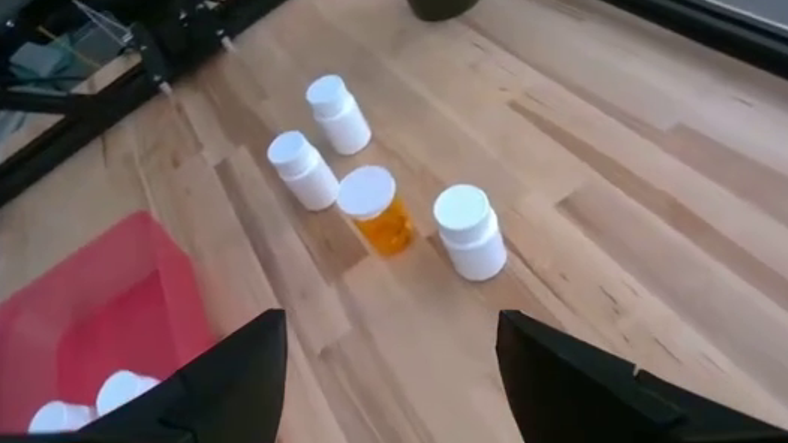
1. what sideways move puts the gripper in line with the white-capped white bottle at (466, 216)?
[A] right: 6.0 cm [B] left: 6.0 cm
A
2. Give the along-axis distance from the fingertip plane to the white-capped white bottle at (466, 216).
[A] 19.9 cm [B] 40.0 cm [C] 9.9 cm
A
